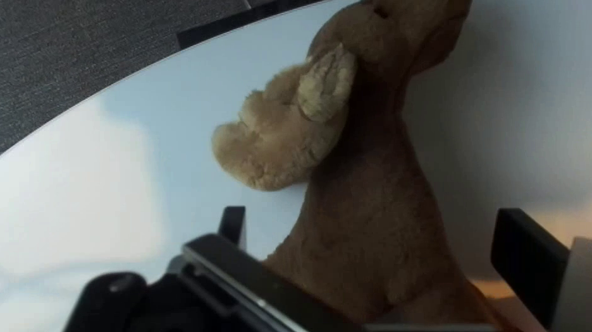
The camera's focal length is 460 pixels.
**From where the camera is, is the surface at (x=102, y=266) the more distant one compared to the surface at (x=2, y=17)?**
nope

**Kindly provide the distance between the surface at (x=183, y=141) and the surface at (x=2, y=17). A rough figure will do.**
approx. 1071mm

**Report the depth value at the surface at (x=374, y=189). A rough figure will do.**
approx. 173mm

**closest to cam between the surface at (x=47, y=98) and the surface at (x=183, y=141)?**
the surface at (x=183, y=141)

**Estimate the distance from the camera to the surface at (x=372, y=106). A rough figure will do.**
approx. 176mm

